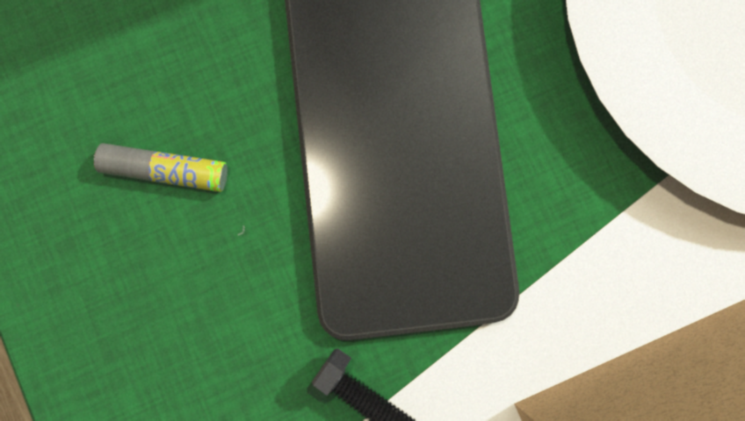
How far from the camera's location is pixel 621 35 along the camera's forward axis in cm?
23.2

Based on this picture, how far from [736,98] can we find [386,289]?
14.4cm

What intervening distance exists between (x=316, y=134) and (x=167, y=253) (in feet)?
0.222

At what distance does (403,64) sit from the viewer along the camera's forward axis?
0.234 metres

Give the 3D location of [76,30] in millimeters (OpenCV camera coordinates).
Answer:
(-108, -66, 242)

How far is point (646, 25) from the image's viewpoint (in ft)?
0.779

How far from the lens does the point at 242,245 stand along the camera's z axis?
0.771 ft

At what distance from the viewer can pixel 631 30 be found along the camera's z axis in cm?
23.4

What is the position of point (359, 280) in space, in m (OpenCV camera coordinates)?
(-0.004, 0.024, 0.226)

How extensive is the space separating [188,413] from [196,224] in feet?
0.216

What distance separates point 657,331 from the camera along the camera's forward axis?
0.233 metres

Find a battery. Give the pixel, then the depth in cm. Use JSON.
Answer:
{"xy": [161, 167], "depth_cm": 22.7}

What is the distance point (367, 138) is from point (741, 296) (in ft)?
0.473

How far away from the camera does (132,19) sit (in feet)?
0.798

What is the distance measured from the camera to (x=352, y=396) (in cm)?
21.9
